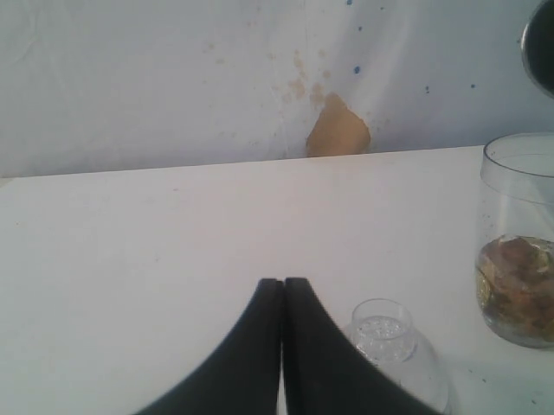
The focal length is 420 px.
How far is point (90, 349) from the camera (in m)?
0.374
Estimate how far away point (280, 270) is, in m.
0.447
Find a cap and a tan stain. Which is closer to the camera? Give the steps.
Cap: at (391, 341), depth ≈ 29.1 cm
Tan stain: at (338, 130), depth ≈ 69.4 cm
Depths: 29.1 < 69.4
Closer: cap
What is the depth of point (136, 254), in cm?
49.7
